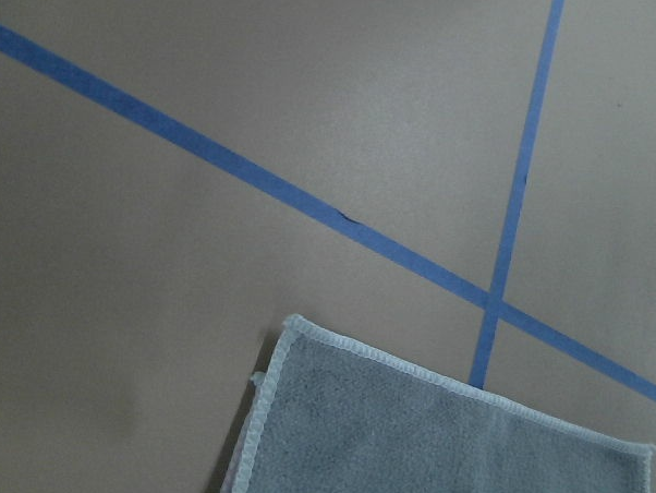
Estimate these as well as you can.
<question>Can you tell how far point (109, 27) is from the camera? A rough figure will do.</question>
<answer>I'd estimate 21 cm.</answer>
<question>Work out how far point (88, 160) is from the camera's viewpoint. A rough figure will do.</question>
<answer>Maybe 20 cm.</answer>
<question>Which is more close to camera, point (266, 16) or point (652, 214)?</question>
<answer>Point (266, 16), I think.</answer>
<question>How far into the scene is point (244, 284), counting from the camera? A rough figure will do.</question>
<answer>Maybe 22 cm.</answer>
